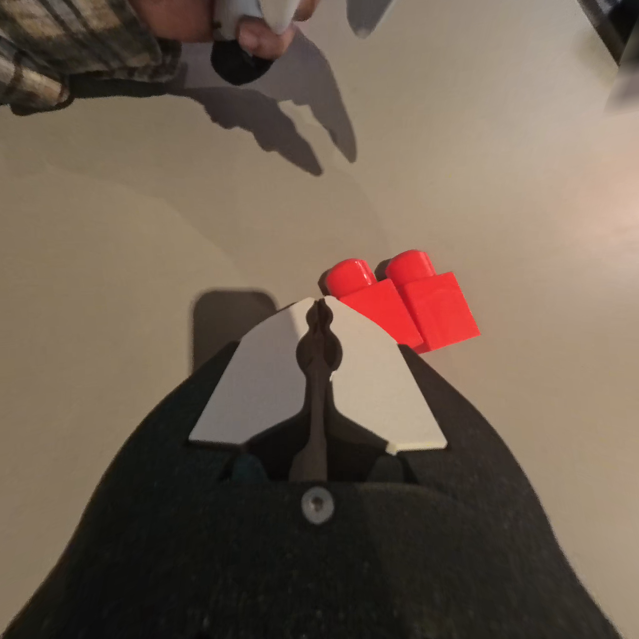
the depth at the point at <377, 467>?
0.058 metres

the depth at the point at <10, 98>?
0.159 metres

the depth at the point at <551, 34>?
0.264 metres

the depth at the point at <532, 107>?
0.235 metres

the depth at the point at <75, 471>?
0.130 metres

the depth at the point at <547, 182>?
0.216 metres

